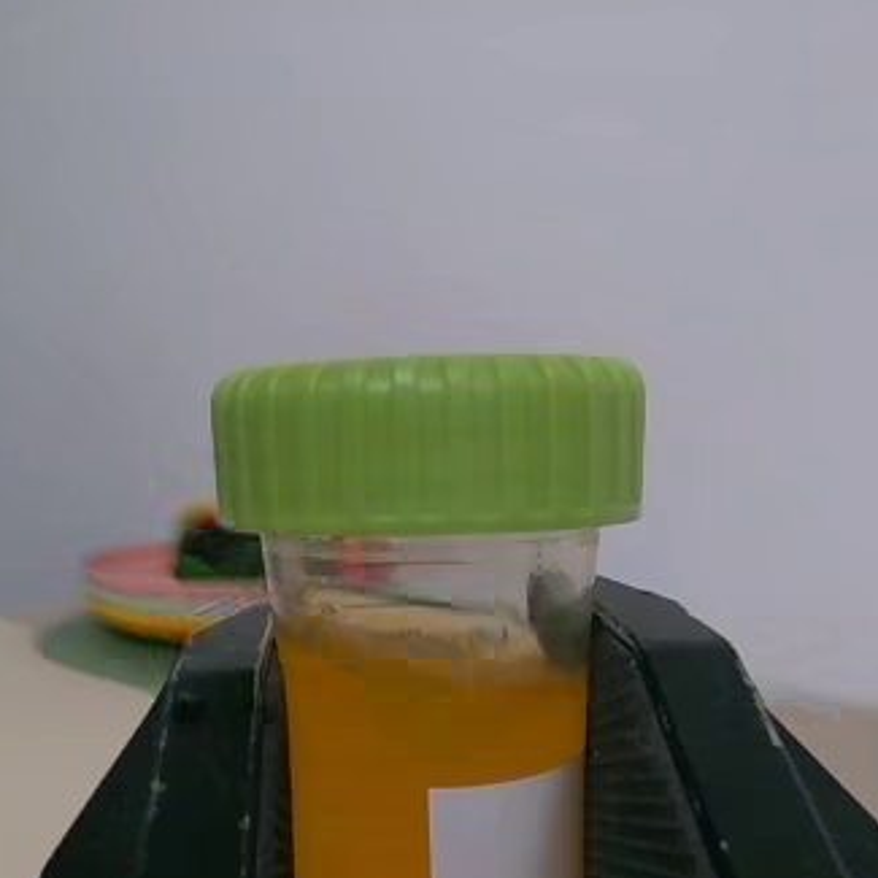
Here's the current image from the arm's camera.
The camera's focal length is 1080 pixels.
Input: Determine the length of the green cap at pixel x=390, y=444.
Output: 3.1 centimetres
